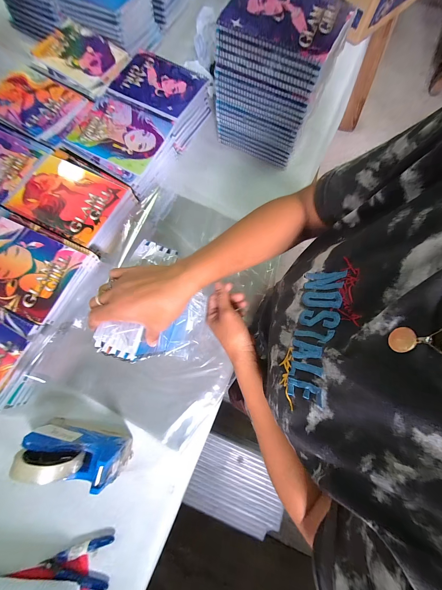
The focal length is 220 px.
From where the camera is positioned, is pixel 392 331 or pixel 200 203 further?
pixel 200 203

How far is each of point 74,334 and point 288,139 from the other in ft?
2.04

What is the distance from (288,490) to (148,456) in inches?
10.87

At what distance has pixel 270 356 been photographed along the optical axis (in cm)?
27.6

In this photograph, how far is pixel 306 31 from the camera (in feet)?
1.16

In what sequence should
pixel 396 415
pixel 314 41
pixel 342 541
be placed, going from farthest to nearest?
pixel 314 41 → pixel 342 541 → pixel 396 415

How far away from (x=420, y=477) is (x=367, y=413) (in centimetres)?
3.6

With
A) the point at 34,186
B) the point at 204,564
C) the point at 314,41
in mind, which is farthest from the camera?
the point at 204,564

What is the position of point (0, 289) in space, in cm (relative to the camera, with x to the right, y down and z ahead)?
(-40.4, -1.0, 39.9)

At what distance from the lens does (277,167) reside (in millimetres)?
557

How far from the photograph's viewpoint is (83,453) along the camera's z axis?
0.36 meters

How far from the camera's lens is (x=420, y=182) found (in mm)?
169

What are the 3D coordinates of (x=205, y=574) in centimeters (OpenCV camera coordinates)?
(-5.9, 105.2, 82.2)

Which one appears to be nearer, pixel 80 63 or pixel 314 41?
pixel 314 41

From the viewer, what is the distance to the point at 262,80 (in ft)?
1.32

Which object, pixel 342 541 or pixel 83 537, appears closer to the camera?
pixel 342 541

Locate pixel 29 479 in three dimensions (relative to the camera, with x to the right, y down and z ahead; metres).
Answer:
(-0.272, 0.262, 0.310)

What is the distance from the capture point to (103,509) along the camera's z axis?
0.39 metres

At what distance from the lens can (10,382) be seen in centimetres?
39.0

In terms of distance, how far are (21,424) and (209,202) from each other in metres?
0.61

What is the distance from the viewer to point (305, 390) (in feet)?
0.68

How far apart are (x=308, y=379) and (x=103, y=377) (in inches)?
15.35

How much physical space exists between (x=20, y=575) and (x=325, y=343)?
61.6 centimetres
